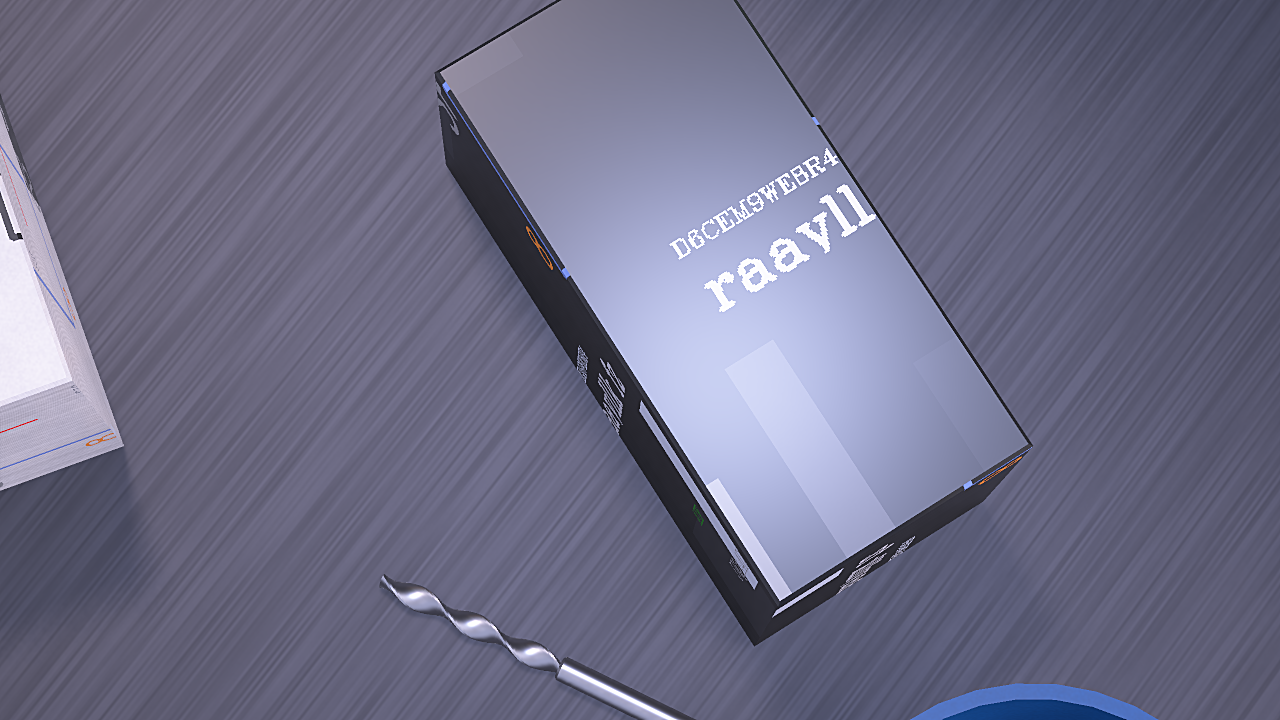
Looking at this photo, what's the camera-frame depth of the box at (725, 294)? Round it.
About 0.60 m.
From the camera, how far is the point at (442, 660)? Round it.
About 0.66 m.
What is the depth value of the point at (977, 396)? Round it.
About 0.60 m.
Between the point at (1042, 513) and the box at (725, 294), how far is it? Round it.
About 0.11 m.
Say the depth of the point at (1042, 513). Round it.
About 0.67 m.
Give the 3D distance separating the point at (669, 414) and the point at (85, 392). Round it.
About 0.12 m.
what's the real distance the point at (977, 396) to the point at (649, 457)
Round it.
About 0.08 m.
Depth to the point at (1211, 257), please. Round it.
About 0.68 m.
